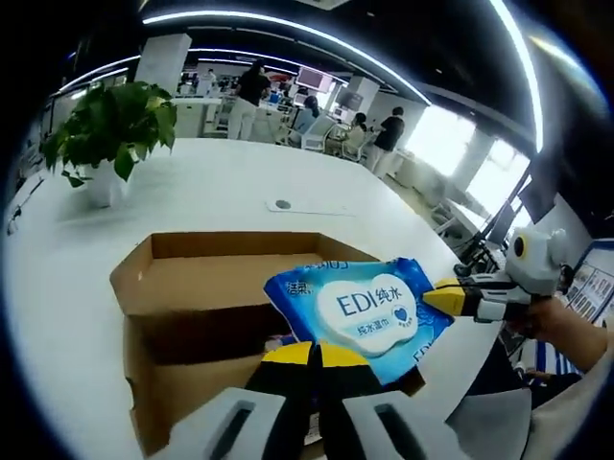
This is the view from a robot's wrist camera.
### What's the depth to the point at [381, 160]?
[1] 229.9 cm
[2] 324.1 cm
[2] 324.1 cm

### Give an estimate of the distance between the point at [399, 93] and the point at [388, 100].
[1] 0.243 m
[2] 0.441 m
[2] 0.441 m

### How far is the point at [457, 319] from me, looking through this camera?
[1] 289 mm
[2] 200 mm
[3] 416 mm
[3] 416 mm

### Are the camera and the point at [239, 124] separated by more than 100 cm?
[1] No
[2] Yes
[2] Yes

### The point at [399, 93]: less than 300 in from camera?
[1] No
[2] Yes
[2] Yes

